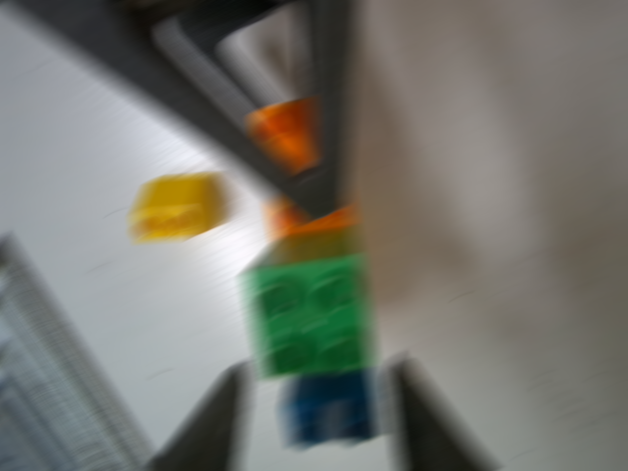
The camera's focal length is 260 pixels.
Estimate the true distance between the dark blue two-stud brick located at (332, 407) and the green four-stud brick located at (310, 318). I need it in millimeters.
35
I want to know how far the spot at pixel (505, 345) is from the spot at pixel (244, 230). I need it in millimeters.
185
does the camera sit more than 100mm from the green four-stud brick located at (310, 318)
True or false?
false
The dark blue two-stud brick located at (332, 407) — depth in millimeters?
90
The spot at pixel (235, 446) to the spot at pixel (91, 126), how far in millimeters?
184
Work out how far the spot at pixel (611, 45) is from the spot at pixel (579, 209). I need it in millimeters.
81
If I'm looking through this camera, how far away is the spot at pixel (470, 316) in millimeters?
173
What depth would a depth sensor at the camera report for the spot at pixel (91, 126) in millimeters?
160
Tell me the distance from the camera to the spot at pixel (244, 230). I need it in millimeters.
169
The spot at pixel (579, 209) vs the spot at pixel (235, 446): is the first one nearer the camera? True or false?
false
